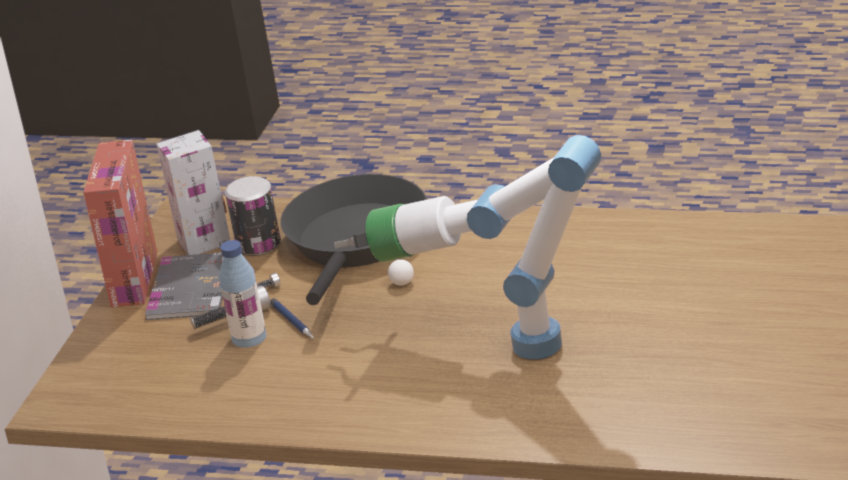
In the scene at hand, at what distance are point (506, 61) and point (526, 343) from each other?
2723mm

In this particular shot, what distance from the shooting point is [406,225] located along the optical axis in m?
3.532

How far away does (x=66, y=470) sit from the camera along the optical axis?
4.343 metres

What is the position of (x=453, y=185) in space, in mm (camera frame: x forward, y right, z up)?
(5672, 69, 128)

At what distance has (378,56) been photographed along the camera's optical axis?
6.296 metres

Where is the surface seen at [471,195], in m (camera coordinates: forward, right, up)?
(5.621, 0.111, 0.104)

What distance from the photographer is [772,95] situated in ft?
19.153

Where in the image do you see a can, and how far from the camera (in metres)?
[253,215], 3.853 metres

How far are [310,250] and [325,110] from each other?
229.2 cm

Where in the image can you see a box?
(194,193)

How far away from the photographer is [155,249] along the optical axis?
12.899 ft

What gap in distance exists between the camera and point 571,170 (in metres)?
3.329

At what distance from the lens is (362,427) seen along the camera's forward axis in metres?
3.451

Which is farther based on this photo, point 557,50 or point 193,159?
point 557,50

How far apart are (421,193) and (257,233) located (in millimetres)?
274

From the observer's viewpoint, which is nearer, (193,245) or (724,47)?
(193,245)

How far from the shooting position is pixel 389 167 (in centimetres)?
578.6

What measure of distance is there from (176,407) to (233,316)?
0.576 feet
